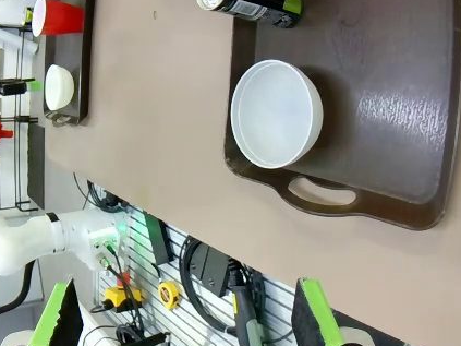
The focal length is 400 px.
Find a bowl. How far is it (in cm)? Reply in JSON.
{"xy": [276, 103], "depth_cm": 44.8}
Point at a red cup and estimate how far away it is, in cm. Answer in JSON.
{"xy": [56, 18], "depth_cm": 81.4}
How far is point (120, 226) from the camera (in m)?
1.087
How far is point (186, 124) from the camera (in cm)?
60.8
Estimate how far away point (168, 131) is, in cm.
64.9
